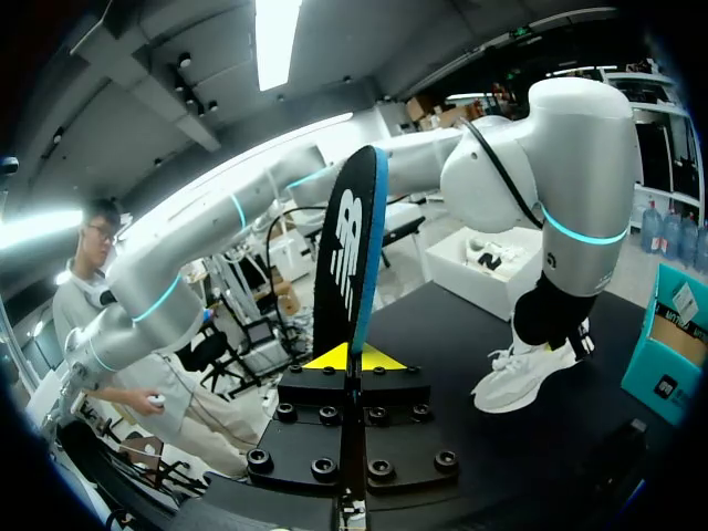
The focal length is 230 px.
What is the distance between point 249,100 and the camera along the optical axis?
3149mm

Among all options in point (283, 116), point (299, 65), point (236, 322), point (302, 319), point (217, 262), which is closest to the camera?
point (217, 262)

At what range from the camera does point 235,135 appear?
377.5 cm

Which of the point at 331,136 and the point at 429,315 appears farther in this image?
the point at 331,136

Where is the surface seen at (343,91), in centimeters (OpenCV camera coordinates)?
(-23.6, -362.5, 408.5)

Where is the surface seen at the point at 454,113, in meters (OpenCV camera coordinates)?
(1.494, -2.200, 2.784)

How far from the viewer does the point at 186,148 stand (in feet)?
11.484

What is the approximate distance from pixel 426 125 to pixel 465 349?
4.737 metres

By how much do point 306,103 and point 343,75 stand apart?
95.6 centimetres

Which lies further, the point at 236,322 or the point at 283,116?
the point at 283,116

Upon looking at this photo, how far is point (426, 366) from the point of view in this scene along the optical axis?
1.791 ft

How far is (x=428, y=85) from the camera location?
11.716 ft

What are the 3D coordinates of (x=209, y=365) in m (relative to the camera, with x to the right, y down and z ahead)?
(-1.623, 1.182, 2.068)

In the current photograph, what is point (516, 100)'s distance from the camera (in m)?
2.312

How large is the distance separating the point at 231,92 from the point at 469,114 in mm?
3613

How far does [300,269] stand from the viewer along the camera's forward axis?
3850 millimetres

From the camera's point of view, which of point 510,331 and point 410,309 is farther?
point 410,309

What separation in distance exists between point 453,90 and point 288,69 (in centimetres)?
373.8

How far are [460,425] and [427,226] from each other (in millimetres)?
3699

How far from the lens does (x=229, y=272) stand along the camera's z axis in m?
1.885

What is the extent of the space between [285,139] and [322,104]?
43.09 inches

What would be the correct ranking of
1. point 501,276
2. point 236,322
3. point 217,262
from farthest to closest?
point 236,322, point 217,262, point 501,276

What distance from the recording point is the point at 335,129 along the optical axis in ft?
14.158
